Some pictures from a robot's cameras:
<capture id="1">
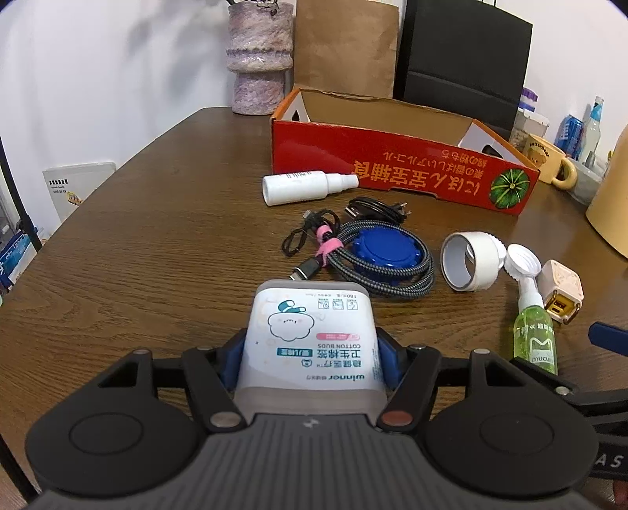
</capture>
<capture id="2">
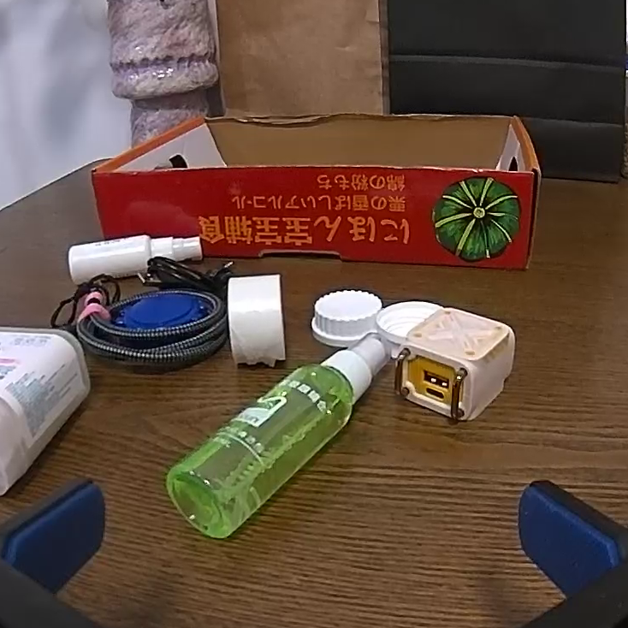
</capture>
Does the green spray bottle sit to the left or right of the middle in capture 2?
left
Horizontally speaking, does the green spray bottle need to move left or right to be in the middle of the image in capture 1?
left
